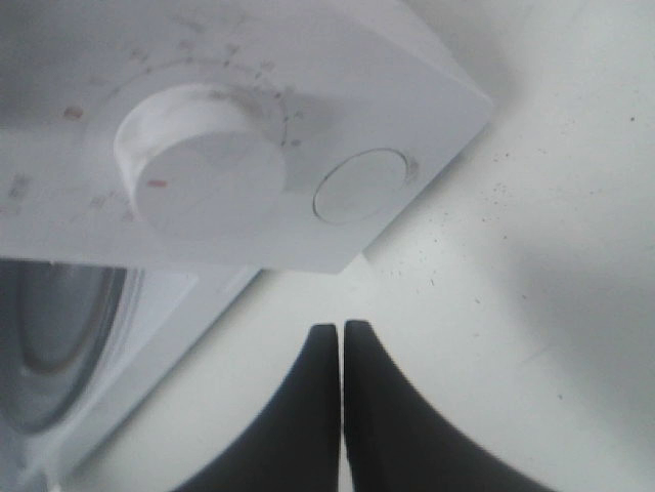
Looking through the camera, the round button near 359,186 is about 157mm away.
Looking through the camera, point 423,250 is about 201mm away.
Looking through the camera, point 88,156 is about 112mm away.
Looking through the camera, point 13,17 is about 85mm away.
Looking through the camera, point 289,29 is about 106mm away.
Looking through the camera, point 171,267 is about 157mm away.
